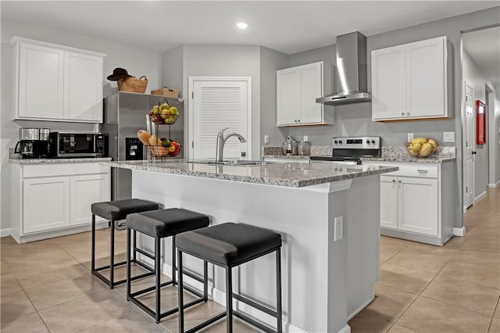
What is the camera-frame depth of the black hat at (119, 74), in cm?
455.9
